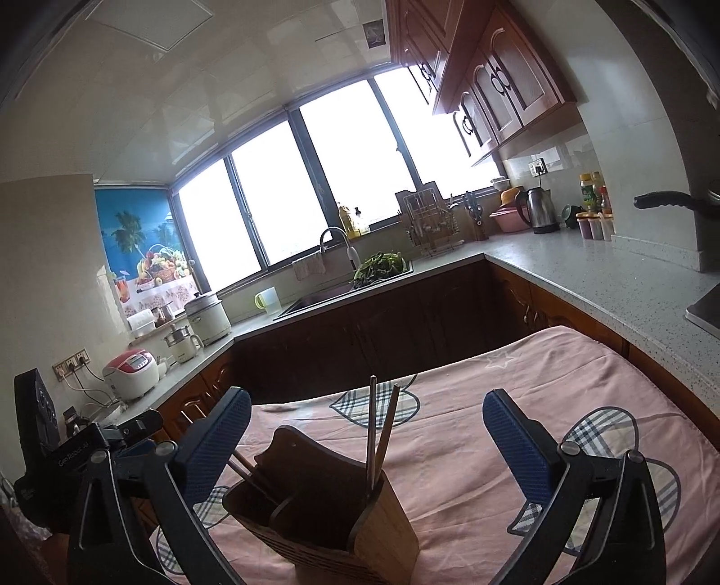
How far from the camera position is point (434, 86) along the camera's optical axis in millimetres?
1131

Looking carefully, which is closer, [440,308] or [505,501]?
[505,501]

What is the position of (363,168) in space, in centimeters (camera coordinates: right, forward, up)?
(-1.4, 184.9, 102.2)

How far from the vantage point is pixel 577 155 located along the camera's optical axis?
0.80 metres

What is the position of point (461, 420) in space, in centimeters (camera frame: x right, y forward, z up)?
(14.5, 37.6, -16.8)

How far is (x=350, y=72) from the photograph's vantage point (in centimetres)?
151.7

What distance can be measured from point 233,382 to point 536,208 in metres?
1.82

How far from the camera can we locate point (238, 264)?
7.157 ft

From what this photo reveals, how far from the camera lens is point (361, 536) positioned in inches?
5.24

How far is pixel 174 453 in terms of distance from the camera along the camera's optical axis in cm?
6.1

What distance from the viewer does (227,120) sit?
5.018ft

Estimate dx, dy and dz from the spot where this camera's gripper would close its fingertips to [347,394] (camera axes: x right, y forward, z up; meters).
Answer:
(-0.040, 0.443, -0.146)

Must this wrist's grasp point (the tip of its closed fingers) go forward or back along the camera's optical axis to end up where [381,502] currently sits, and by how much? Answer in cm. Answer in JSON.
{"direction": "forward", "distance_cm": 3.4}

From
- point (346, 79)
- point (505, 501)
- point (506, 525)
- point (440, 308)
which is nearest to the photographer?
point (506, 525)

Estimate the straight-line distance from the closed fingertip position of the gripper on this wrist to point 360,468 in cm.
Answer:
9.7

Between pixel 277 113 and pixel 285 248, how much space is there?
1142 millimetres

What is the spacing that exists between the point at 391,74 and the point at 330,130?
2.270 feet

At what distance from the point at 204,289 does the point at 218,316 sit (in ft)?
2.75

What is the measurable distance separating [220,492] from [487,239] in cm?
164.7

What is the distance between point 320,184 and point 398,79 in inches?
42.26

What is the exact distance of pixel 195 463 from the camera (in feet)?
0.21

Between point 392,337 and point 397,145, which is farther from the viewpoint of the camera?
point 397,145

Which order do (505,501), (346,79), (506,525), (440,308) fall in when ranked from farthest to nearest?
(346,79)
(440,308)
(505,501)
(506,525)

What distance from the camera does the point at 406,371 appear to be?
4.650ft

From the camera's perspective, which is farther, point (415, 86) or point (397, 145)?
point (397, 145)

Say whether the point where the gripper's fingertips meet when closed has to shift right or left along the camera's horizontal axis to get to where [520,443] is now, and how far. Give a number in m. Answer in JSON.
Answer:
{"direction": "right", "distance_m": 0.050}

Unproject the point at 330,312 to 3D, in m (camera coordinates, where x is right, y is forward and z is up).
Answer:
(-0.171, 1.358, -0.021)
